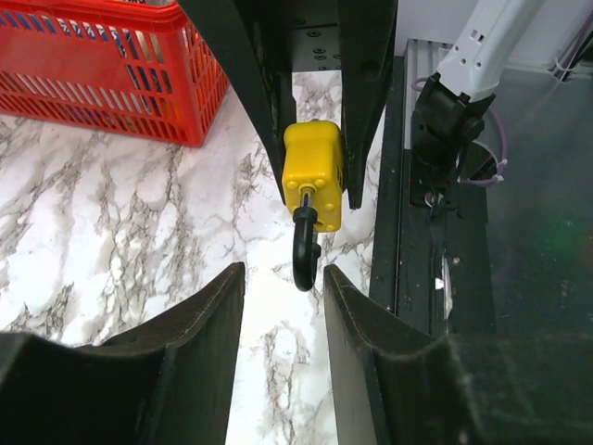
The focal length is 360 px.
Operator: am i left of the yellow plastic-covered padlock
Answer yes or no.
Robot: yes
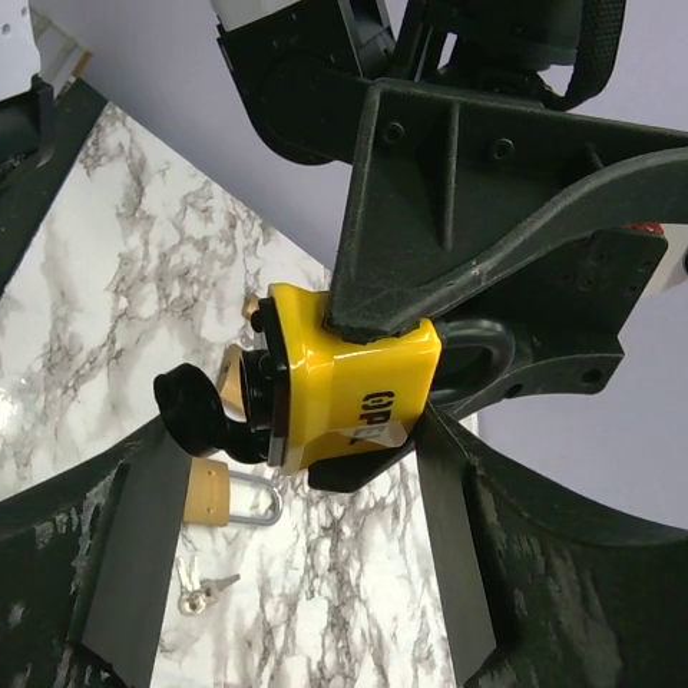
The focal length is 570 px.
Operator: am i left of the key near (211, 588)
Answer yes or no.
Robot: no
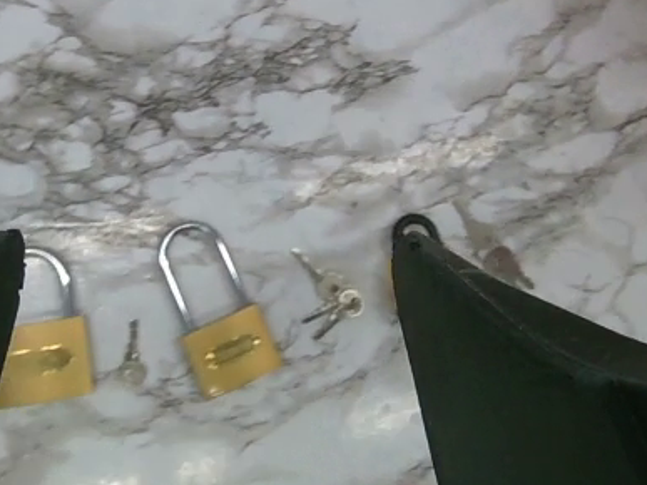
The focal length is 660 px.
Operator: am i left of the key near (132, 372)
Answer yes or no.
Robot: no
